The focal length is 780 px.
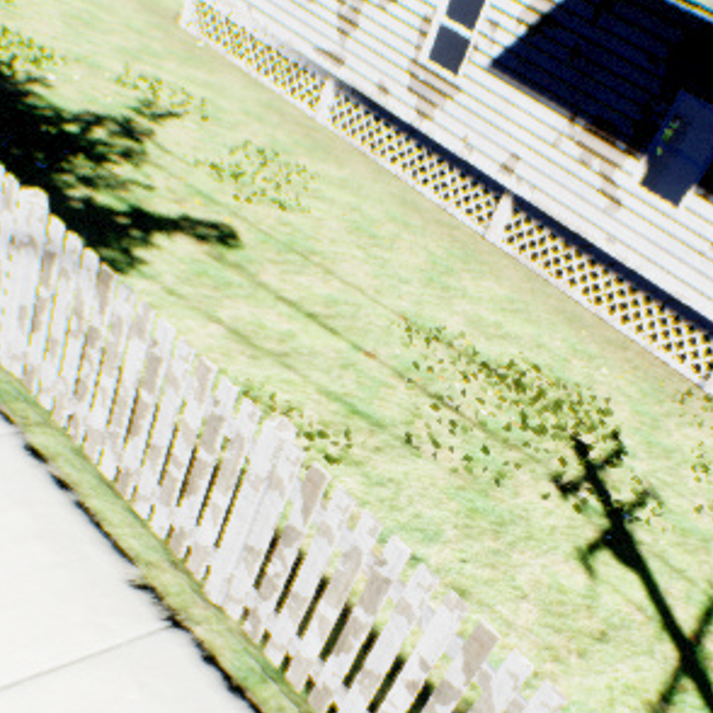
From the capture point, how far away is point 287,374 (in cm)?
747

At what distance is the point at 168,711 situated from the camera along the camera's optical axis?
12.1ft

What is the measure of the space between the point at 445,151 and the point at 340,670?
43.1ft

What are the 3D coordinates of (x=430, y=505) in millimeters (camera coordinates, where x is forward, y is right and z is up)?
(6370, 625, -1264)

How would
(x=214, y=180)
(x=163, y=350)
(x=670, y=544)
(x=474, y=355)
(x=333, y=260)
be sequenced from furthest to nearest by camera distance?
(x=214, y=180) → (x=333, y=260) → (x=474, y=355) → (x=670, y=544) → (x=163, y=350)

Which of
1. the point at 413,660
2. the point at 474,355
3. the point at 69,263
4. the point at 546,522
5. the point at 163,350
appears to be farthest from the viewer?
the point at 474,355

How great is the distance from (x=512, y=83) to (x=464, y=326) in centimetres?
600

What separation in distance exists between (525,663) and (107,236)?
6.85m

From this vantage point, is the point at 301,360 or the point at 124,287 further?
the point at 301,360

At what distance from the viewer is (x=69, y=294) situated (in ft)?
17.1

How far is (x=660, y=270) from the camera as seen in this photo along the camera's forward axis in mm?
12773

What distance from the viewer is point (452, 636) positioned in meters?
3.38

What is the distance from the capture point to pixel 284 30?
59.6 ft

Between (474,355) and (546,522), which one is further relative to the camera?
(474,355)

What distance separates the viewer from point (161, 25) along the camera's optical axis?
19836 mm

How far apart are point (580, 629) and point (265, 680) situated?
2.73 m

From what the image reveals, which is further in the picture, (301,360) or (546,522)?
(301,360)

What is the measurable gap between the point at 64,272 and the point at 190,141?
802 cm

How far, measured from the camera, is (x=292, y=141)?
50.7 ft

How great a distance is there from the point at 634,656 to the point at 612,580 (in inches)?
35.9

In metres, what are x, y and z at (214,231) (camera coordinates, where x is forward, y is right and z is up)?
(9.94, -1.63, 1.38)

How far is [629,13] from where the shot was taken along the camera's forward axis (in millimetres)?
13058

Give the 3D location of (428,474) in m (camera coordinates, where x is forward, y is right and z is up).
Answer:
(6.81, 0.64, -1.06)
